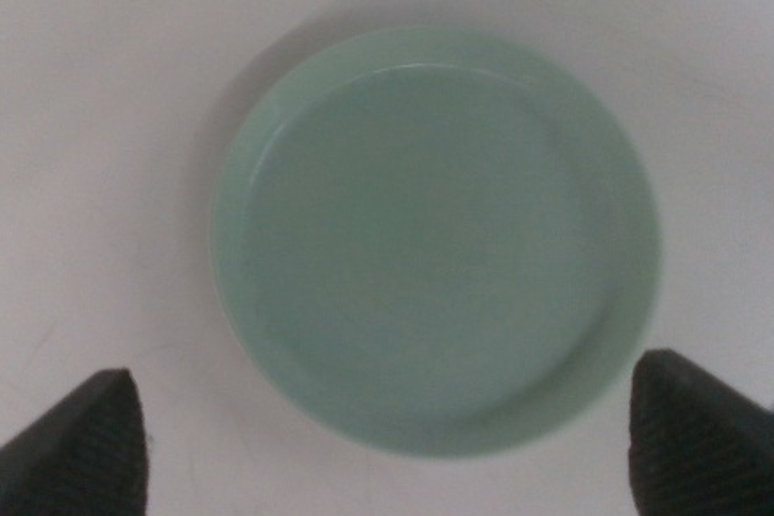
The mint green bowl measures 7.9 in across.
